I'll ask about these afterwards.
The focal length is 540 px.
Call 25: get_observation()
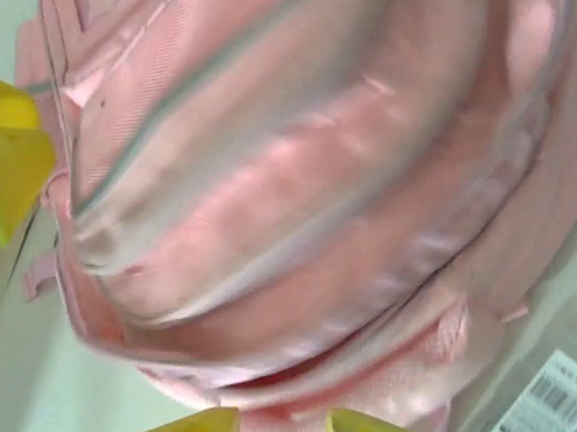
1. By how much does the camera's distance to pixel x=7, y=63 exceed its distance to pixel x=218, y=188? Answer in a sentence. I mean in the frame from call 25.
That's about 0.32 meters.
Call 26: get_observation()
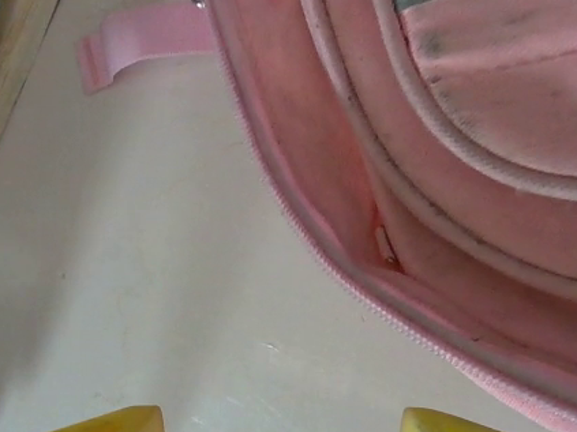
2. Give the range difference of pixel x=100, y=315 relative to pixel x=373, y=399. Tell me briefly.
0.06 meters farther.
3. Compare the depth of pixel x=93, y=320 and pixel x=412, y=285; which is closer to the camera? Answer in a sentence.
Pixel x=412, y=285 is closer to the camera.
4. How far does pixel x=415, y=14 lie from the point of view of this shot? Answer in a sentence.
It's about 0.13 meters away.
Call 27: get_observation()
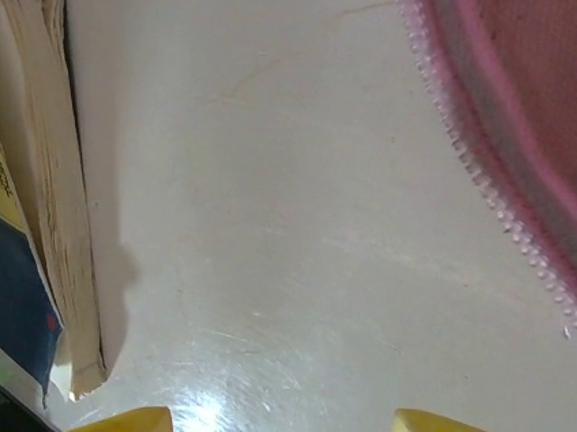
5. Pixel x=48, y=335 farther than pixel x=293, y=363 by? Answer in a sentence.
The gap is 0.05 meters.
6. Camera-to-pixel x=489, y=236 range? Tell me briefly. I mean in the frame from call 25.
Depth: 0.21 meters.
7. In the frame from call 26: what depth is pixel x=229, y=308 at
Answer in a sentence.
I'd say 0.24 meters.
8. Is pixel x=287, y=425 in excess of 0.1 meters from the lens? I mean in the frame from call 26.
Yes
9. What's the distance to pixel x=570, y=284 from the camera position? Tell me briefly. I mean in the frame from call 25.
Maybe 0.24 meters.
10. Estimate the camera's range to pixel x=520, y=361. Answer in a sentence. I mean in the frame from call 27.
That's 0.13 meters.
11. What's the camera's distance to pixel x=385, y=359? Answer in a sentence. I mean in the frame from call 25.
Pixel x=385, y=359 sits about 0.22 meters away.
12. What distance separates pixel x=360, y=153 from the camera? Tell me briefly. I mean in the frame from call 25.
Estimated at 0.21 meters.
